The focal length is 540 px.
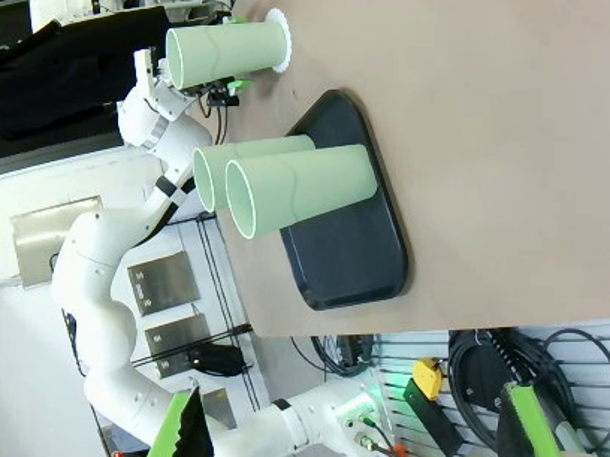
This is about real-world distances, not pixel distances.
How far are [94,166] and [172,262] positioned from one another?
1.07 meters

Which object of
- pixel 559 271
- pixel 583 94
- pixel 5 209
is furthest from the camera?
pixel 5 209

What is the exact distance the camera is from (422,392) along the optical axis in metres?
0.88

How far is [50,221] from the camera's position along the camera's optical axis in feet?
13.58

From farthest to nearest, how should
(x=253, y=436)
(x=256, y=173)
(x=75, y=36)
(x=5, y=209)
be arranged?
(x=5, y=209) > (x=75, y=36) > (x=253, y=436) > (x=256, y=173)

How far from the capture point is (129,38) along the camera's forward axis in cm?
231.8

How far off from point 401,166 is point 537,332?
0.28 metres

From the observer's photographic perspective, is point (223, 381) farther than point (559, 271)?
Yes

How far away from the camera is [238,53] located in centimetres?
72.1

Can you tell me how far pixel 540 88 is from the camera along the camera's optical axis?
0.38m

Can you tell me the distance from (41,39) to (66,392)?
2837 millimetres

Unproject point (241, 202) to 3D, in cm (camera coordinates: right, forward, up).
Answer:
(-7.3, 61.6, 3.0)

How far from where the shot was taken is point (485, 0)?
40.5 centimetres

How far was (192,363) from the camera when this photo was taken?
4.17 m

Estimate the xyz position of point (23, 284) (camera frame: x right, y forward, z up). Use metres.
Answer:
(-2.289, 3.965, -0.430)

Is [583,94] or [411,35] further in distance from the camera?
[411,35]

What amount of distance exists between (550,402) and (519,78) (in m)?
0.41

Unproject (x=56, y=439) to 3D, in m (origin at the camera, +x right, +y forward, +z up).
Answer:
(-2.027, 3.804, -1.665)

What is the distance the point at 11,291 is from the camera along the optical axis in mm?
3930

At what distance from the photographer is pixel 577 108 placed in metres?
0.35

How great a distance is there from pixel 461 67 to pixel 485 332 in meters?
0.38

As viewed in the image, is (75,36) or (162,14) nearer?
(75,36)

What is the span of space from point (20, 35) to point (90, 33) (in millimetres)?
2651
